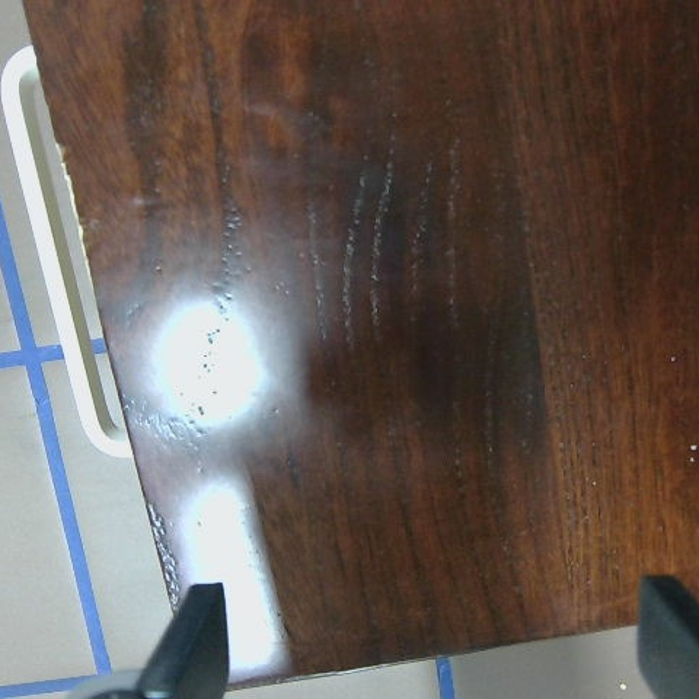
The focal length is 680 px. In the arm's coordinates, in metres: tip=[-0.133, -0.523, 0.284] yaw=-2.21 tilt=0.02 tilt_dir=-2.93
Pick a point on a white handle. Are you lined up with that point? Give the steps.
White handle: pixel (19, 73)
Where the gripper would land: (407, 482)
Offset right in the image ~ -0.145 m
Offset up in the image ~ 0.155 m
Image right, in the arm's axes = (cos(yaw), sin(yaw)) = (cos(-2.21), sin(-2.21)) = (-0.597, -0.803)
Image up, in the arm's axes = (-sin(yaw), cos(yaw)) = (0.803, -0.597)
Move = offset right * image right + offset up * image up = -0.145 * (-0.597, -0.803) + 0.155 * (0.803, -0.597) = (0.211, 0.024) m
Goal = tip + move = (-0.133, -0.523) + (0.211, 0.024) = (0.078, -0.499) m
Length of the move = sqrt(0.211**2 + 0.024**2) = 0.212 m
Lined up (within 0.02 m)? 0.212 >= 0.02, so no
